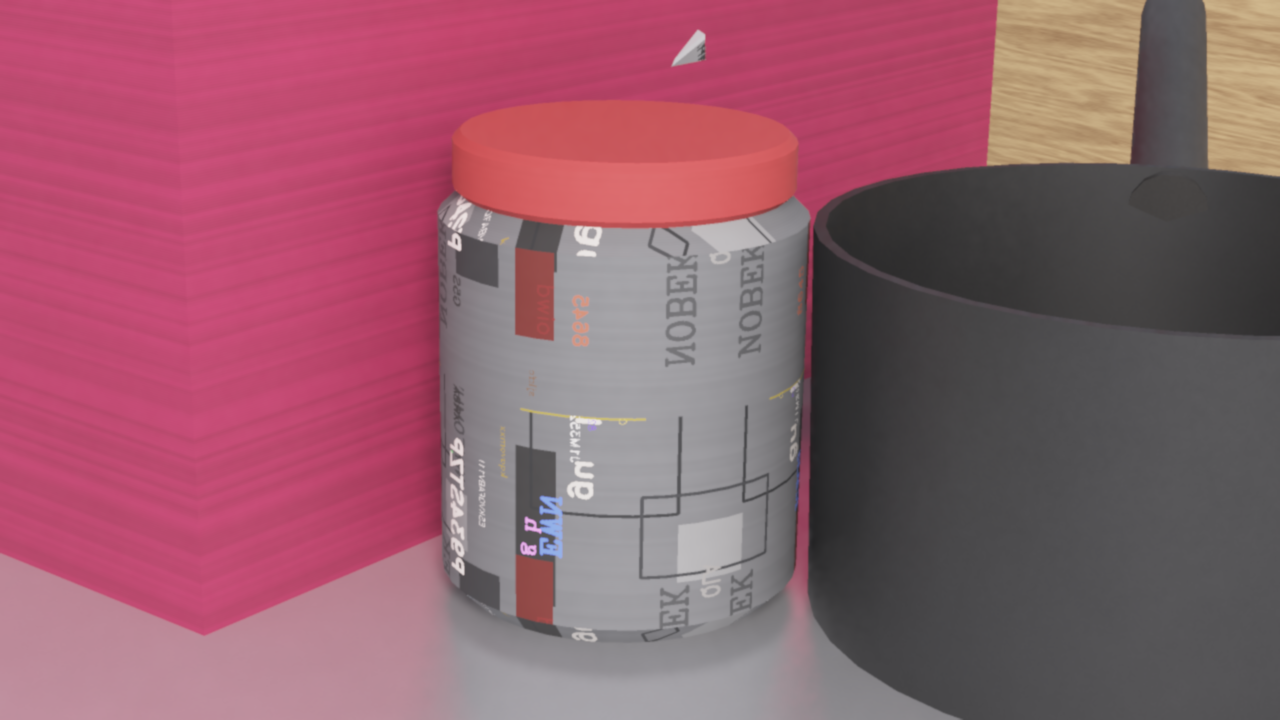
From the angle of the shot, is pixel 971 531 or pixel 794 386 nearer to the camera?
pixel 971 531

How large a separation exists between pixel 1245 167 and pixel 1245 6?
0.09m

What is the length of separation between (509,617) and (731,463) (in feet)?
0.22

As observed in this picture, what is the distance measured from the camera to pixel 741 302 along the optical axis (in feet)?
1.52

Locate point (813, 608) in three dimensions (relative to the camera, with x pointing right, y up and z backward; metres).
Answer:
(0.043, -0.061, -0.500)

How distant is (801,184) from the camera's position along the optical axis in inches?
25.86

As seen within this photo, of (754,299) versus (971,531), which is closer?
(971,531)

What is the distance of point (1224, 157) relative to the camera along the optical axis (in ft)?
3.66

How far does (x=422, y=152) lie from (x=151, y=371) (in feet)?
0.29

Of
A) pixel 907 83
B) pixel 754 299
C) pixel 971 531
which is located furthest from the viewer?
pixel 907 83

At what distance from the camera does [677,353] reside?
0.46 metres

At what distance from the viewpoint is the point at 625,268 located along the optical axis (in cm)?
45.1

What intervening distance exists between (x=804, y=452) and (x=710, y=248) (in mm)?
170

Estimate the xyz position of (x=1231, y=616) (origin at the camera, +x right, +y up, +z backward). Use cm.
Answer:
(12.2, -5.3, -42.0)

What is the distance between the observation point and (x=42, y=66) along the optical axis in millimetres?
473

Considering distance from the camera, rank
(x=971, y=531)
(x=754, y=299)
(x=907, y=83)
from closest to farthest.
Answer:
1. (x=971, y=531)
2. (x=754, y=299)
3. (x=907, y=83)

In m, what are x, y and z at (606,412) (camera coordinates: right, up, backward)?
(-0.008, -0.012, -0.461)

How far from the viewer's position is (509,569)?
1.578 feet

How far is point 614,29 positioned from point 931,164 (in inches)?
7.67

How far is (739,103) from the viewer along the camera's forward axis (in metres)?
0.62

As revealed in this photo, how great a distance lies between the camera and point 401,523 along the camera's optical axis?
533mm

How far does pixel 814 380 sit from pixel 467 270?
88 mm
